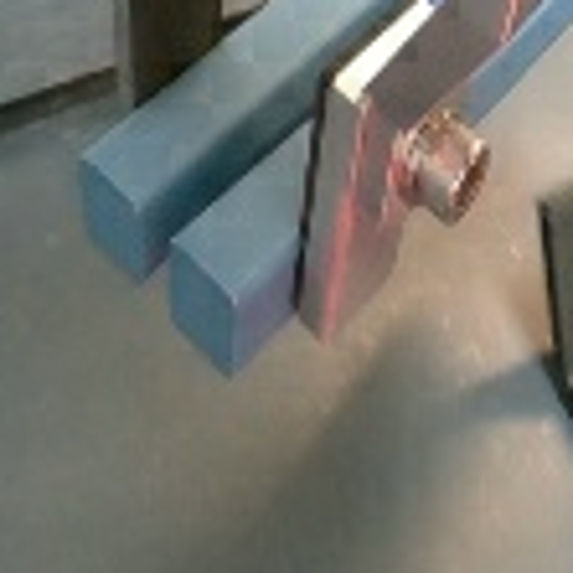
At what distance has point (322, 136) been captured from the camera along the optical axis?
11.4 cm

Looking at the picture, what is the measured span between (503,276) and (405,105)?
168 millimetres

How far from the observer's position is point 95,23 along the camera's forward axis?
29.2 cm

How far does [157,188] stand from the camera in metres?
0.13

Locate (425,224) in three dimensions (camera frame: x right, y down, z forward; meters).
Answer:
(0.046, -0.015, 0.278)

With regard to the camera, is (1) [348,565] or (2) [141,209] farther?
(1) [348,565]

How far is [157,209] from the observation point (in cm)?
13.1

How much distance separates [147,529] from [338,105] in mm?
138

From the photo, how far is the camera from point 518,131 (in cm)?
30.0

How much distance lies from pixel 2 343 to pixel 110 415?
0.137 ft

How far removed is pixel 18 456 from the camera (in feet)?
0.75

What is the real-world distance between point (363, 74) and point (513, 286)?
0.17m

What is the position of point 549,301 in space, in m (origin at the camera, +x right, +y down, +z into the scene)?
(0.074, 0.004, 0.240)

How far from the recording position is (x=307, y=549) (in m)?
0.22

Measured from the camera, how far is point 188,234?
0.424 ft

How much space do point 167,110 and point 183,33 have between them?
1.2 cm

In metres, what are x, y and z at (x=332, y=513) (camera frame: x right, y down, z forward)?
(0.013, 0.048, 0.226)

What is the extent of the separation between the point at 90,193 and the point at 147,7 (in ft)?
0.08

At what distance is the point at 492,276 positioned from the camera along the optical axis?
268 millimetres
